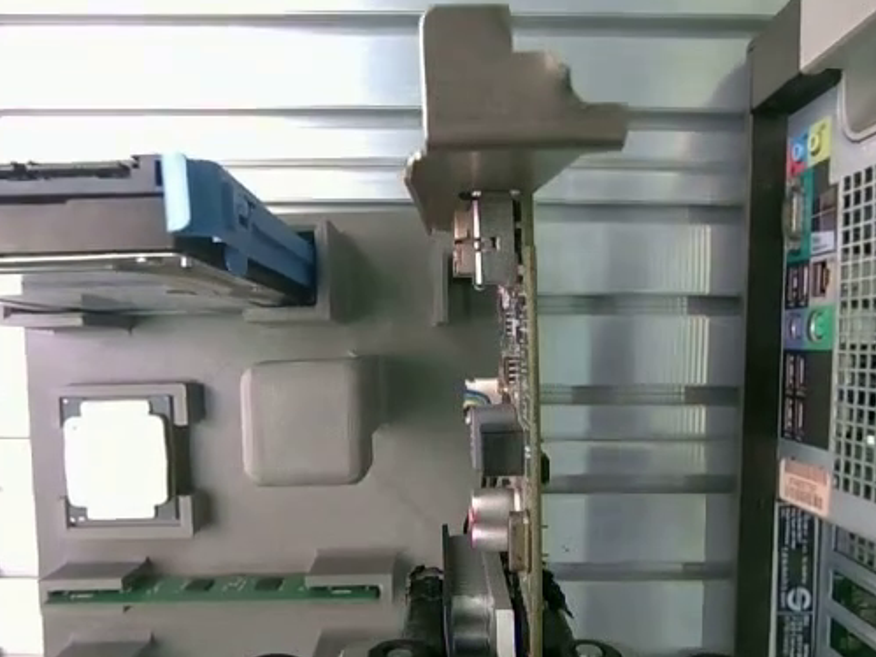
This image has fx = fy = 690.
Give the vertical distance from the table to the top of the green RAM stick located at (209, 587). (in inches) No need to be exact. 1 inch
